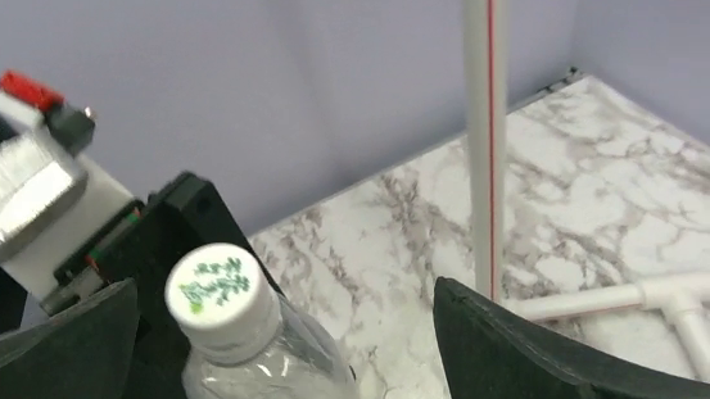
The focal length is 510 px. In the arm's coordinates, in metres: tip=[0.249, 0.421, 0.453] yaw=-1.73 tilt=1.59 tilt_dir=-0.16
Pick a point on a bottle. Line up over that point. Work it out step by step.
Bottle: pixel (268, 381)
Going straight down, the gripper lands at: (324, 368)
Offset right in the picture ≈ -0.017 m
Offset up in the picture ≈ -0.010 m
Picture right, in the arm's axes = (cos(yaw), sin(yaw)) = (cos(-1.73), sin(-1.73)) = (-0.159, -0.987)
Picture up, in the arm's axes = (-sin(yaw), cos(yaw)) = (0.987, -0.159)
Move = offset right × picture right + offset up × picture up = -0.017 × (-0.159, -0.987) + (-0.010) × (0.987, -0.159) = (-0.007, 0.018) m
New position = tip + move = (0.249, 0.421) + (-0.007, 0.018) = (0.242, 0.439) m
Length of the move = √((-0.007)² + 0.018²) = 0.019 m
Lined up before the move (within 0.02 m)? 0.019 < 0.02, so yes
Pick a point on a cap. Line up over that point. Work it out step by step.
Cap: pixel (220, 298)
Going straight down, the gripper lands at: (324, 368)
Offset right in the picture ≈ -0.018 m
Offset up in the picture ≈ -0.002 m
Picture right, in the arm's axes = (cos(yaw), sin(yaw)) = (cos(-1.73), sin(-1.73)) = (-0.159, -0.987)
Picture up, in the arm's axes = (-sin(yaw), cos(yaw)) = (0.987, -0.159)
Move = offset right × picture right + offset up × picture up = -0.018 × (-0.159, -0.987) + (-0.002) × (0.987, -0.159) = (0.001, 0.018) m
New position = tip + move = (0.249, 0.421) + (0.001, 0.018) = (0.250, 0.439) m
Length of the move = √(0.001² + 0.018²) = 0.018 m
Lined up before the move (within 0.02 m)? 0.018 < 0.02, so yes
